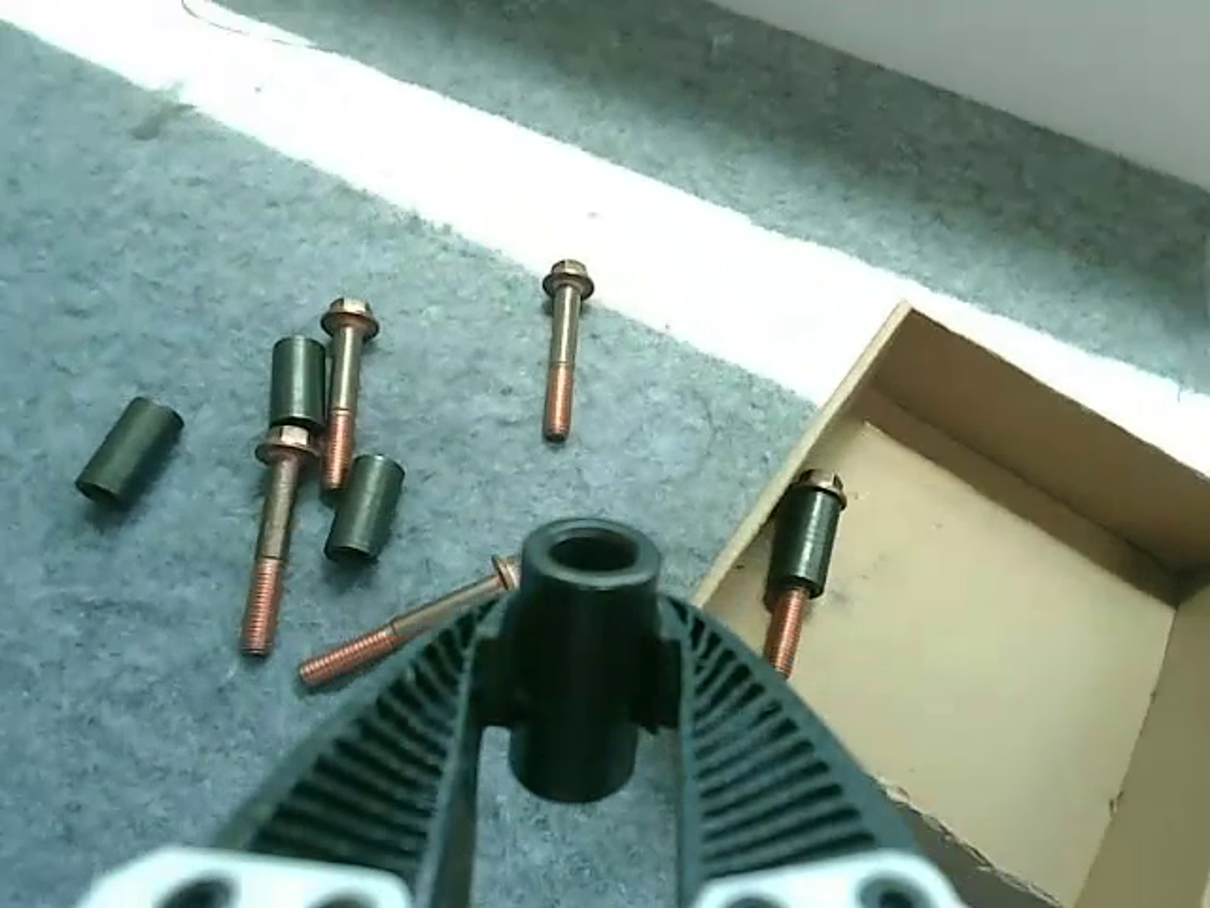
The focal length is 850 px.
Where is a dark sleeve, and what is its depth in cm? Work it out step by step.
Position in the image: (581, 653)
Endpoints: (551, 799), (589, 520)
Size in the image = √((589 − 551)² + (799 − 520)²) = 282 px
Actual size ≈ 3.8 cm
Distance from the camera = focal length × actual size ÷ size in the image = 850 × 3.8 ÷ 282 = 11.5 cm
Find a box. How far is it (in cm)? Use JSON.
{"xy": [984, 625], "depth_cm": 29.6}
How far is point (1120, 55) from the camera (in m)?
0.401
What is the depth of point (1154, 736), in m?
0.276
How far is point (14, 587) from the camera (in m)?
0.259
